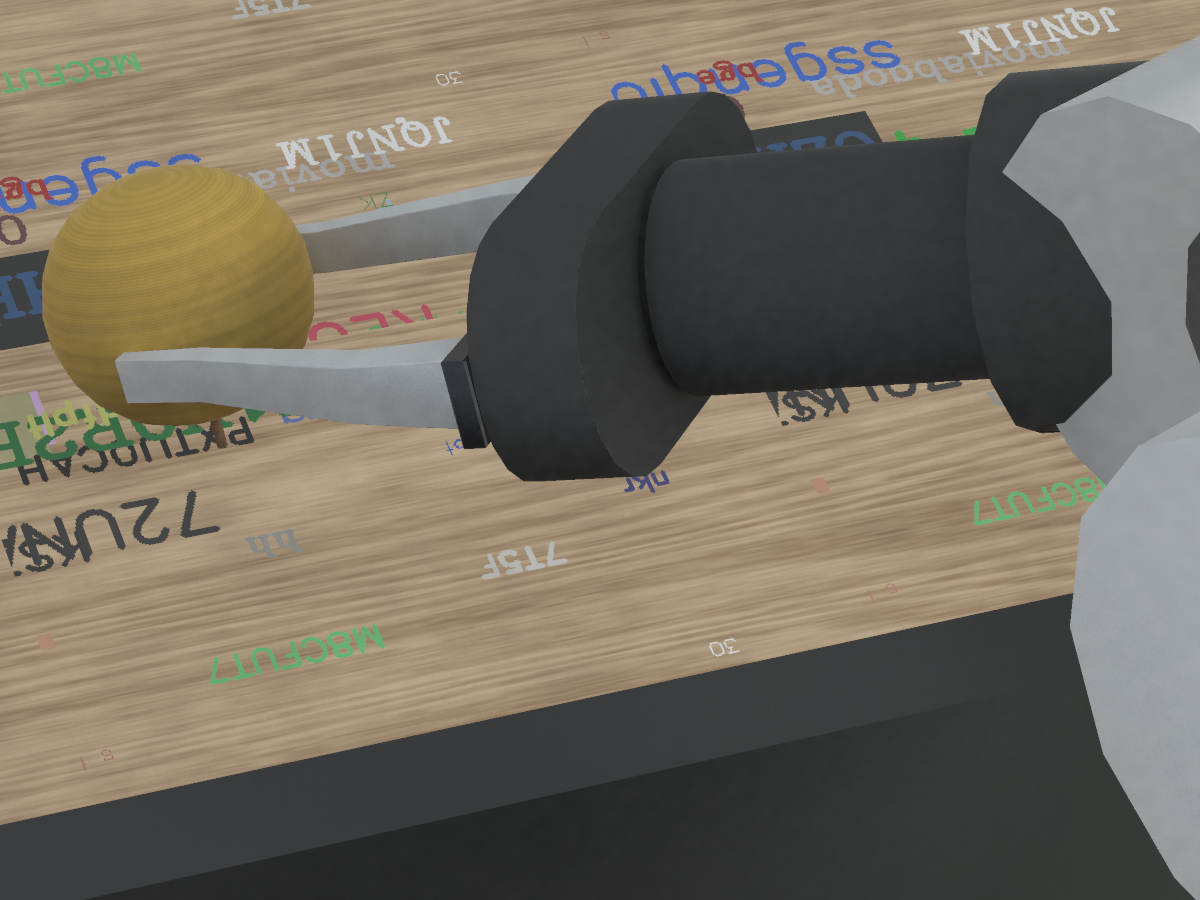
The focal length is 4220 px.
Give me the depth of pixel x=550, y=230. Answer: 34.9 inches
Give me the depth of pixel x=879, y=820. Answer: 33.6 inches
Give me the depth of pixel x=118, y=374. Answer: 37.4 inches
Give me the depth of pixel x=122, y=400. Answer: 37.7 inches
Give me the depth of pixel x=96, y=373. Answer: 37.6 inches
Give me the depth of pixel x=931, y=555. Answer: 78.9 inches
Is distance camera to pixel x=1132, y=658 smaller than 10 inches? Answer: No
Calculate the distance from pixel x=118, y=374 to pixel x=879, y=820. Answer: 8.4 inches
